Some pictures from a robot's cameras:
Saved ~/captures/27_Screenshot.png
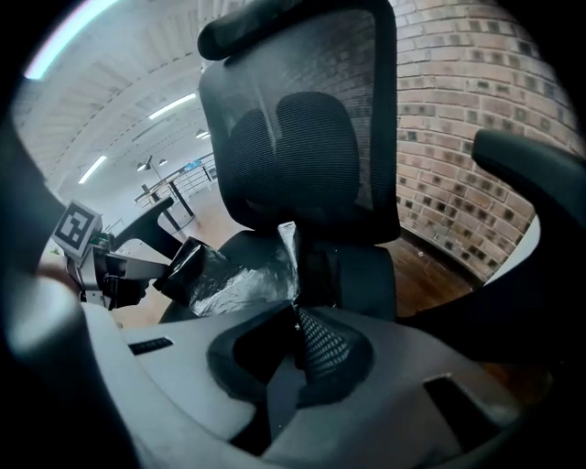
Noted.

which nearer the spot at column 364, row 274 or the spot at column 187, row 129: The spot at column 364, row 274
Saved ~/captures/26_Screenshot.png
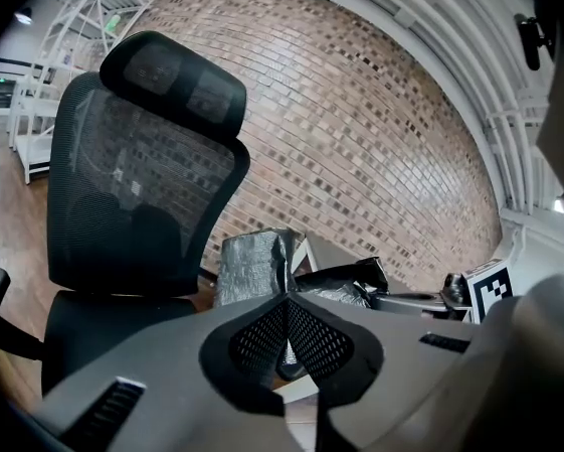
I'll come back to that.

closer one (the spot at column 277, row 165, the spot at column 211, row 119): The spot at column 211, row 119
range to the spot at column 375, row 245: 103.3 centimetres
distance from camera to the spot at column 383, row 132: 75.6 centimetres
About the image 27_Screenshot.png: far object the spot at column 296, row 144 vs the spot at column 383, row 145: The spot at column 296, row 144
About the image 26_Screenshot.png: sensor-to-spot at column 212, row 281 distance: 112.5 centimetres
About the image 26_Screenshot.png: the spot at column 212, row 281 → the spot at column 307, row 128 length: 126.8 centimetres
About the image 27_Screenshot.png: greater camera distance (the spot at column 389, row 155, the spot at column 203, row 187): The spot at column 203, row 187
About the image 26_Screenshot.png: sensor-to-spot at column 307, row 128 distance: 77.0 centimetres
